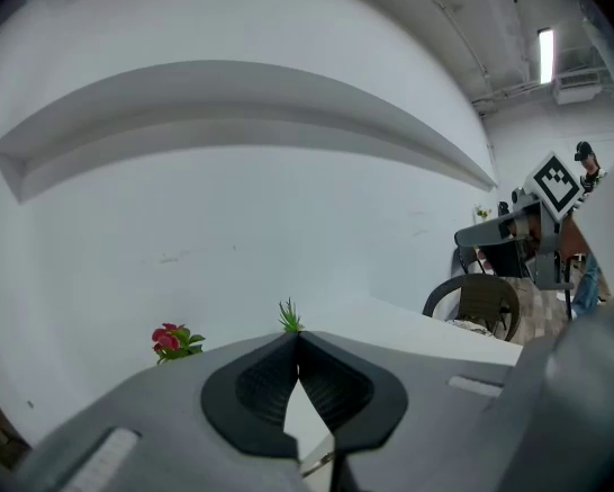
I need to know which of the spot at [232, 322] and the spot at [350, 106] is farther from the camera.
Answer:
The spot at [350, 106] is farther.
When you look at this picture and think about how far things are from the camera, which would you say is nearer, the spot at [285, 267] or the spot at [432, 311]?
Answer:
The spot at [285, 267] sits closer.
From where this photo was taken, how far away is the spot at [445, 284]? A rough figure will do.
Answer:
Depth: 93 cm.
